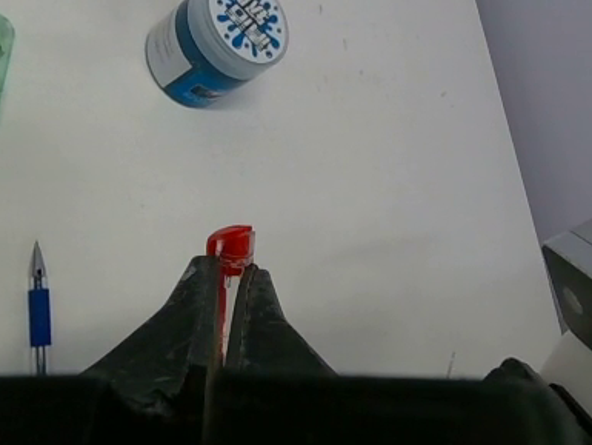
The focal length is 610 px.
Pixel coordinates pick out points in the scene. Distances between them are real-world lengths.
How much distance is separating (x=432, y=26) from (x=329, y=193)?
0.276 meters

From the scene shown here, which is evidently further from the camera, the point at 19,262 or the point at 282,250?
the point at 282,250

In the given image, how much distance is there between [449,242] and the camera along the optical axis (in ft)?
1.897

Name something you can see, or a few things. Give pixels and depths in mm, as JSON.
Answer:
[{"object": "red cap", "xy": [229, 244], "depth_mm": 143}]

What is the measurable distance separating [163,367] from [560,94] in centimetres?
73.5

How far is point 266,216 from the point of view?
427mm

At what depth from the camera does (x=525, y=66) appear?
74.4cm

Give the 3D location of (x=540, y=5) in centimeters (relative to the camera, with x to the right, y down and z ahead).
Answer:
(28.8, -25.6, 72.5)

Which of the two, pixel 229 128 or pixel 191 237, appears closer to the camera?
pixel 191 237

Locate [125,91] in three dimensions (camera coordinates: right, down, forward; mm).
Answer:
(-106, -81, 368)

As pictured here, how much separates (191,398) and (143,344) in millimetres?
21

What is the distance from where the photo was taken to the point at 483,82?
699 mm

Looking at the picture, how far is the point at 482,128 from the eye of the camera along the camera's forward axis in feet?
2.205

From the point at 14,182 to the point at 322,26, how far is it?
306 mm

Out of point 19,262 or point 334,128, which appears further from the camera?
point 334,128

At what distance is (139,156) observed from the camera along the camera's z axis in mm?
366

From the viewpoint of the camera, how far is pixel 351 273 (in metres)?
0.476

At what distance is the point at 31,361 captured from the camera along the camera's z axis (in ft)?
0.975
